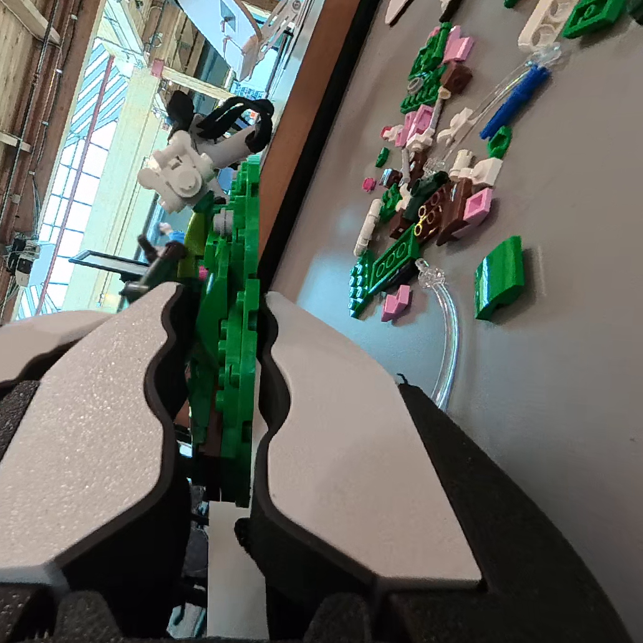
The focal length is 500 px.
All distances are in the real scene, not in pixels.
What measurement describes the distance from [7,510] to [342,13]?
1.752 ft

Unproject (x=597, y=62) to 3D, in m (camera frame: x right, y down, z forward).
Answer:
(0.066, -0.065, 0.145)

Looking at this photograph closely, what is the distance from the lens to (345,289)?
0.898 ft

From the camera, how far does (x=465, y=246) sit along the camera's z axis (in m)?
0.173

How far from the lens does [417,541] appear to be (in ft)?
0.230

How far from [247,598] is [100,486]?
20.9cm

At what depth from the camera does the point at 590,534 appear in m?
0.096

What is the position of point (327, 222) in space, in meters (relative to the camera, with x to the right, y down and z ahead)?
(-0.001, -0.071, 0.369)

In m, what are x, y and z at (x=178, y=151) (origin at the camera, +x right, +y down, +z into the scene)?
(-0.038, -0.044, 0.125)

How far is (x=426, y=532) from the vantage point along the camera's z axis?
72 mm

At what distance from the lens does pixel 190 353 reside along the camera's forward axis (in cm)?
12.1

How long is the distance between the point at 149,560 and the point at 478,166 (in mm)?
152

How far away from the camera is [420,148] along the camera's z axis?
0.768 ft

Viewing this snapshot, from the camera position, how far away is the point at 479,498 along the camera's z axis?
78mm

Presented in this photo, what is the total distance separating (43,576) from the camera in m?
0.055
